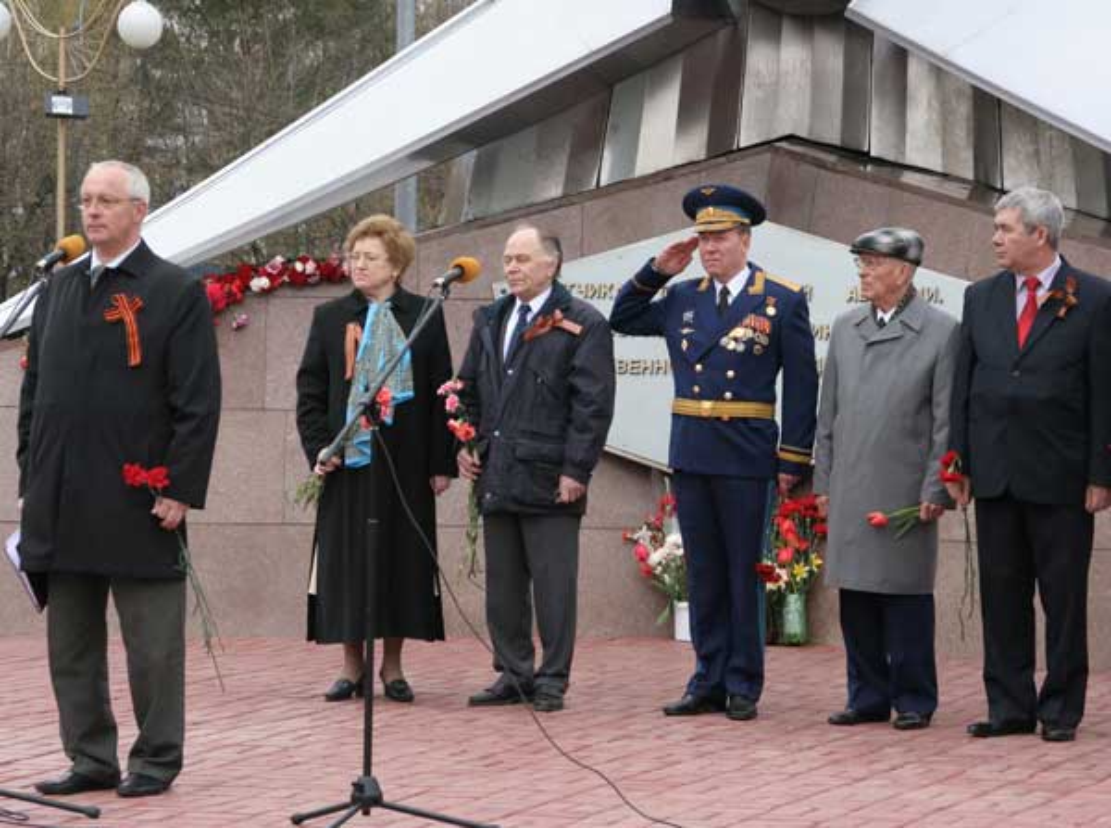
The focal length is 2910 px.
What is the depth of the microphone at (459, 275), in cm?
855.2
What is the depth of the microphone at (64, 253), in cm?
905.8
